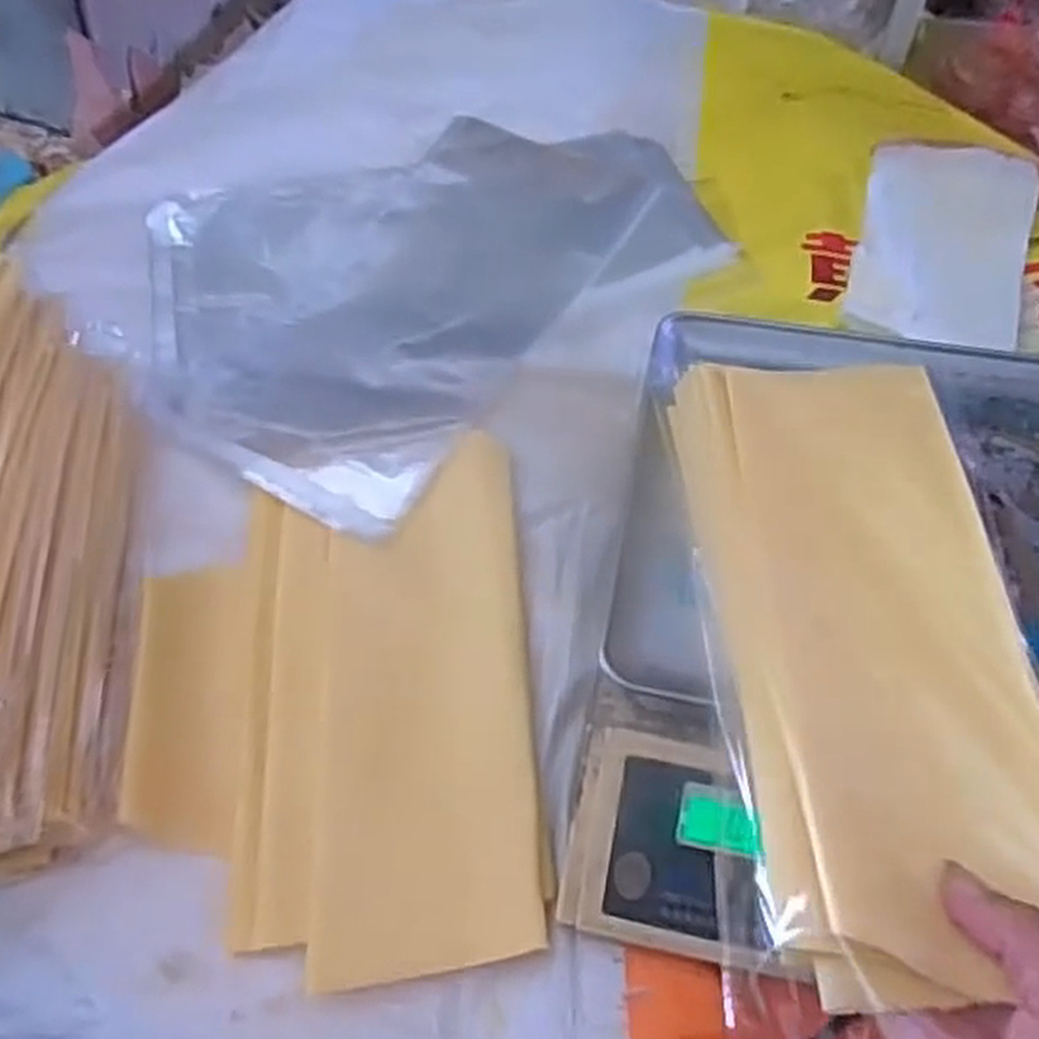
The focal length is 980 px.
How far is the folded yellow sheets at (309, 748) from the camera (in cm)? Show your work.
Opposite edges: (473, 434), (469, 969)
Actual size ≈ 28.1 cm
Size in the image = sqrt((473 - 469)^2 + (969 - 434)^2) = 535 px
Depth = focal length * actual size / size in the image = 980 * 28.1 / 535 = 51.5 cm
